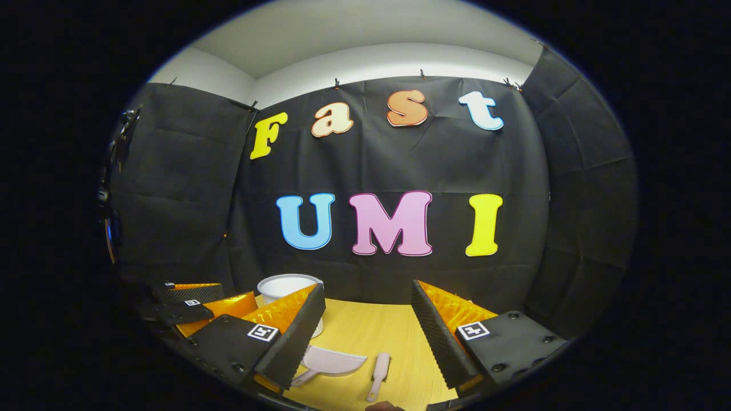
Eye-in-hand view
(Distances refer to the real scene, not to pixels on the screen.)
how far is it pixel (x=464, y=295) to pixel (x=438, y=282)
14.1 cm or so.

Checking: how far is pixel (x=454, y=242) from my camera right now?
It's 54.6 cm away.

Depth to pixel (x=438, y=282), please.
I'd estimate 56.8 cm.

Estimate how far from the lens pixel (x=464, y=295) is.
Its depth is about 54.8 cm.

